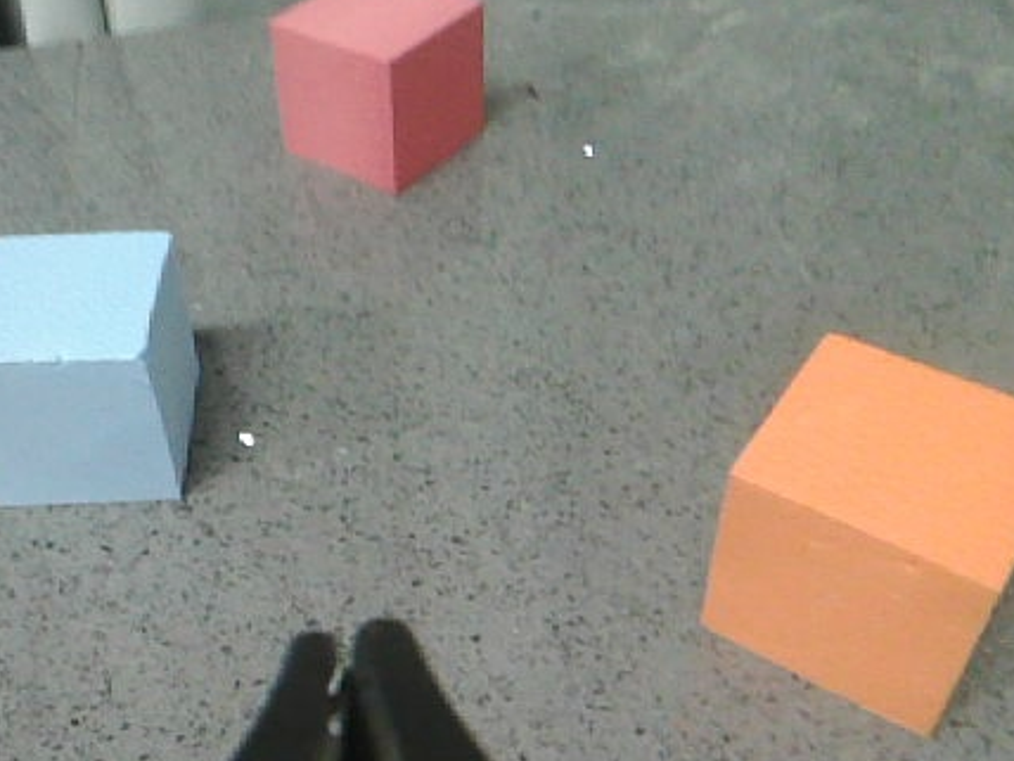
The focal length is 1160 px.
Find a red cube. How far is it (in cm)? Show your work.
Location: (377, 74)
Edges: (276, 81), (484, 81)
Apparent size = 484 − 276 = 208 px
Real size ≈ 8.5 cm
Depth = focal length × real size ÷ apparent size = 1160 × 8.5 ÷ 208 = 47.4 cm
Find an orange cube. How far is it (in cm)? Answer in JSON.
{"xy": [882, 527], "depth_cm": 25.5}
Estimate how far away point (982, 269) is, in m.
0.408
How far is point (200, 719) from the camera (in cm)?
30.5
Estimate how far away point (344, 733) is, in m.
0.094
